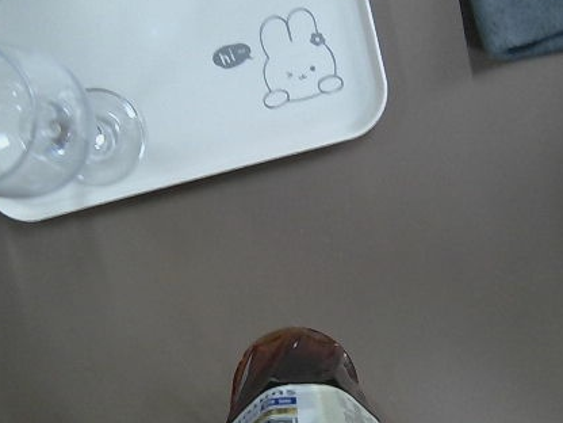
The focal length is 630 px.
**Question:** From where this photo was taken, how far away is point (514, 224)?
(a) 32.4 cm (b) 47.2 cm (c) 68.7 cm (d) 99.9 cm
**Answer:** (b)

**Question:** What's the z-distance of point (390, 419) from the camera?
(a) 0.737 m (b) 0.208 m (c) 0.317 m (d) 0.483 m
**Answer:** (d)

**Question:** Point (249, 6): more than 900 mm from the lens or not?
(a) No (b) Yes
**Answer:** (a)

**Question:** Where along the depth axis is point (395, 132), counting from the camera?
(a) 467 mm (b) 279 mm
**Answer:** (a)

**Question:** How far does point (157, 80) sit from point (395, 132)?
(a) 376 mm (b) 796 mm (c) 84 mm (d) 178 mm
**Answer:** (d)

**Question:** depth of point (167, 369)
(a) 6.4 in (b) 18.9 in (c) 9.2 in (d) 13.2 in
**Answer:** (b)

